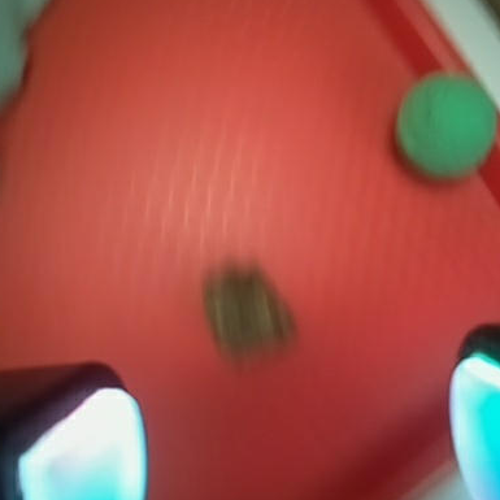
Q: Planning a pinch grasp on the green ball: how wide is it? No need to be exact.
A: That'd be about 4 cm.
